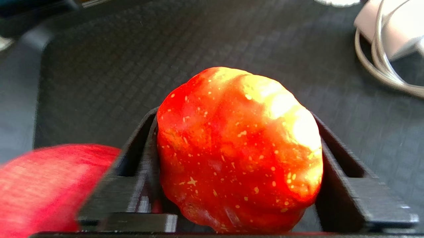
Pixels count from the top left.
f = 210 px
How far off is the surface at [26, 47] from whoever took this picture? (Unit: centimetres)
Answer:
21 centimetres.
